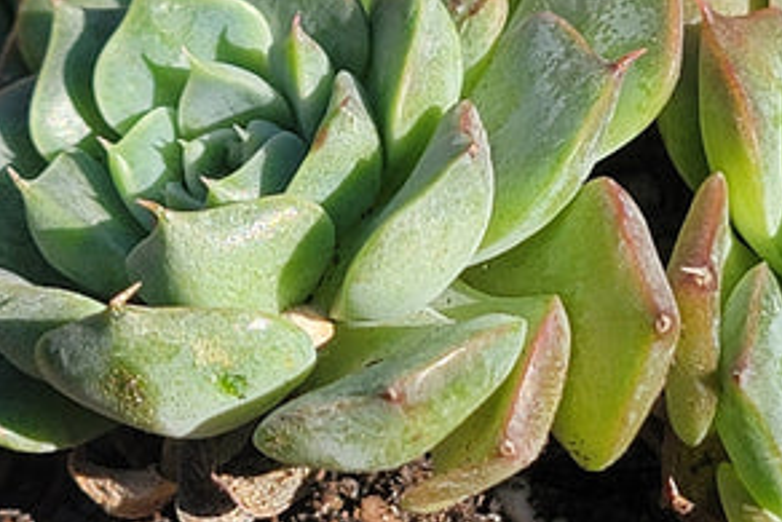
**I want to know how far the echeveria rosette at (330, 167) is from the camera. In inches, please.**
10.0 inches

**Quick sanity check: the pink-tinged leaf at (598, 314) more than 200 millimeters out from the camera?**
yes

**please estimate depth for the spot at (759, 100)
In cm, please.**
26.6 centimeters

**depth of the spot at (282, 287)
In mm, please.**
255 millimeters

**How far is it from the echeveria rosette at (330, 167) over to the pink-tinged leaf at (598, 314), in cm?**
2.8 centimeters

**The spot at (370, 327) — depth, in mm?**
256 millimeters

